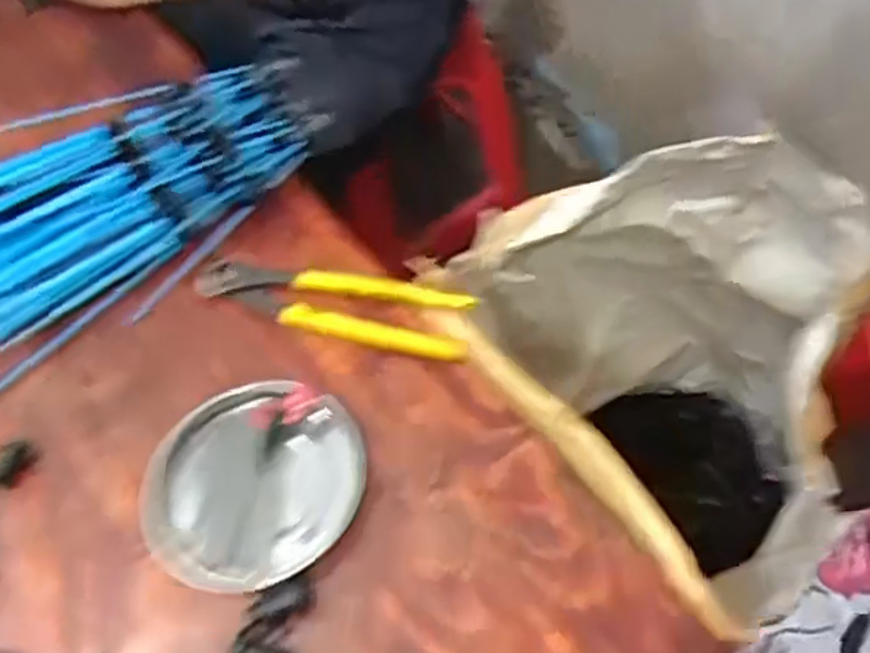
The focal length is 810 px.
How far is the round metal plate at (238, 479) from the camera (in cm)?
52.8
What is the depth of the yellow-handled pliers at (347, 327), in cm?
59.9
